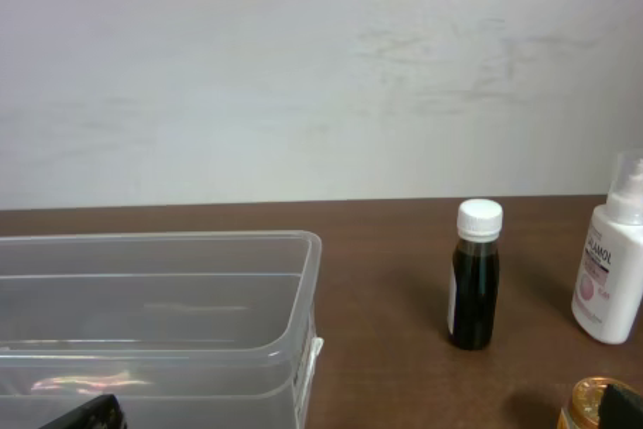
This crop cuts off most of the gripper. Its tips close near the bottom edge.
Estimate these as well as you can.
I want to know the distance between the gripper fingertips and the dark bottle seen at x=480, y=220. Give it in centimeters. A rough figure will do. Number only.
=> 24
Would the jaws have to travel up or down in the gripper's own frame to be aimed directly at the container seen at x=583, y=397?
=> down
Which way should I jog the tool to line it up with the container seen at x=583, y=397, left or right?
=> right
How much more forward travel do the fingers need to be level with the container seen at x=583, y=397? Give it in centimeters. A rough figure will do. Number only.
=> 12
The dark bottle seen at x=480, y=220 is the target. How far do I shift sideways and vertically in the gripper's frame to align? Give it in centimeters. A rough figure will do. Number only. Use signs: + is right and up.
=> (9, -4)
